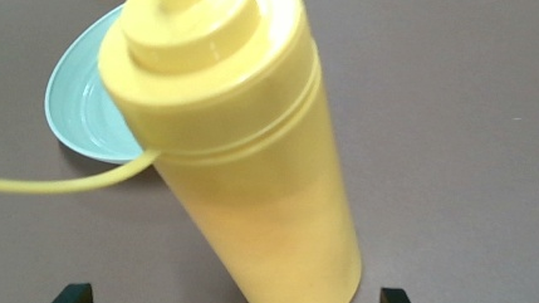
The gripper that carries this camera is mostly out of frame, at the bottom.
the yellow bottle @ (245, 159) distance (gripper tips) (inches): 2.3
